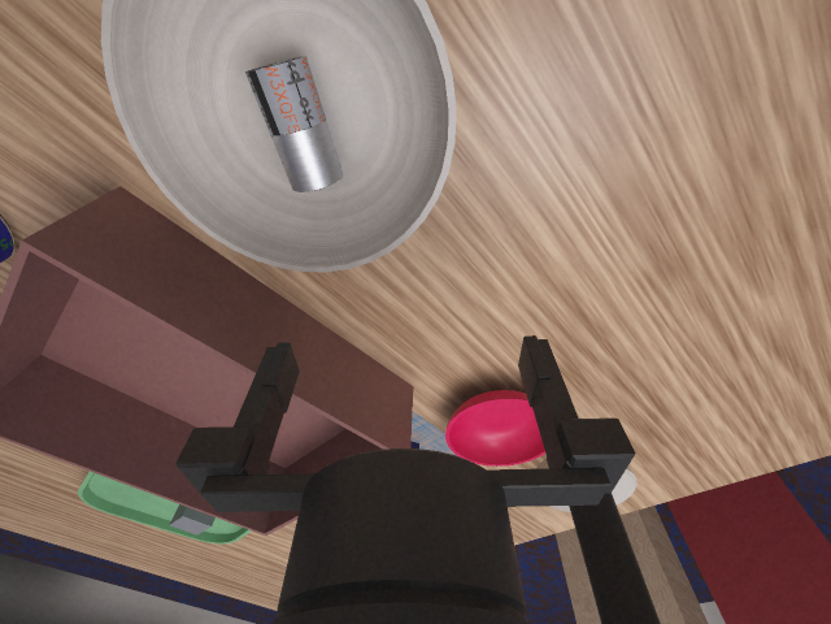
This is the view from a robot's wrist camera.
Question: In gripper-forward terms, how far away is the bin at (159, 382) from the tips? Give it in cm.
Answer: 8.1 centimetres

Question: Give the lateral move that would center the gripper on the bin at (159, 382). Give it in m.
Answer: 0.204 metres to the left

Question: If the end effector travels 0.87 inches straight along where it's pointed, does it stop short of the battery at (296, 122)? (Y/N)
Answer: Y

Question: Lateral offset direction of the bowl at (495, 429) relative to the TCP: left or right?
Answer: right

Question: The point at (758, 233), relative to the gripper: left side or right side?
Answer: right

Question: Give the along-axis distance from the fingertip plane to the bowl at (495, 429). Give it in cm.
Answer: 7.0 centimetres

